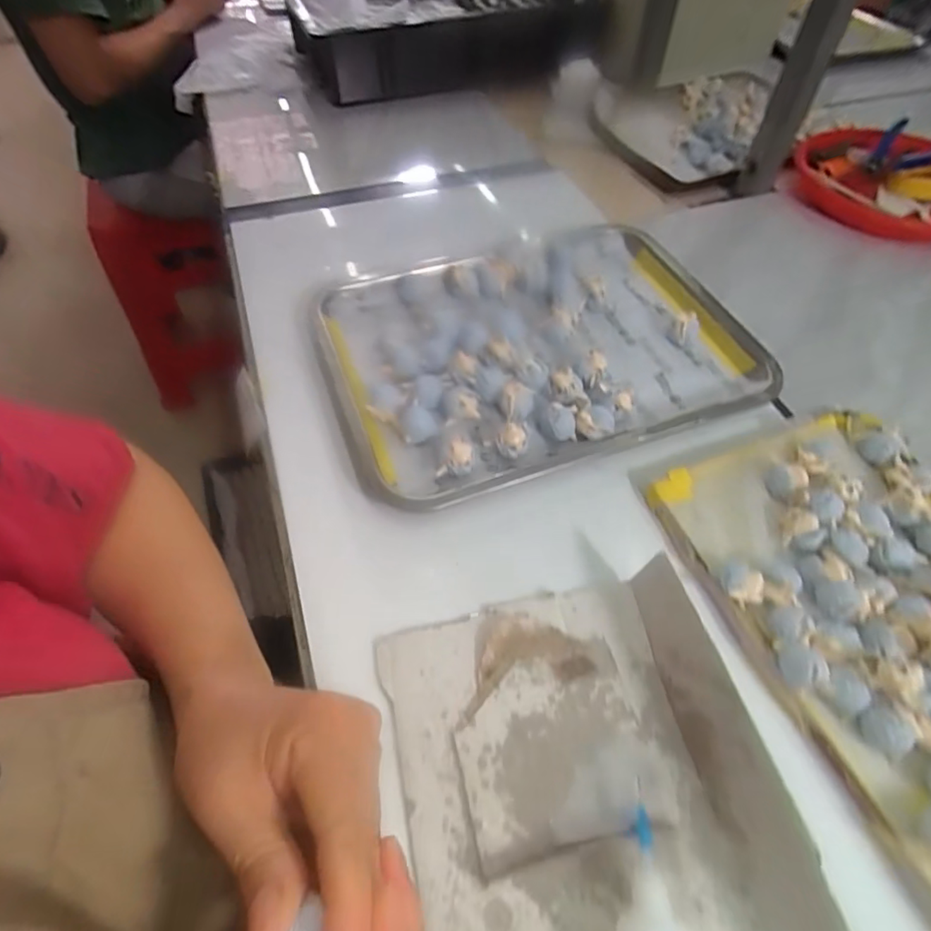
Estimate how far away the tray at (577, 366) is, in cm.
46.2
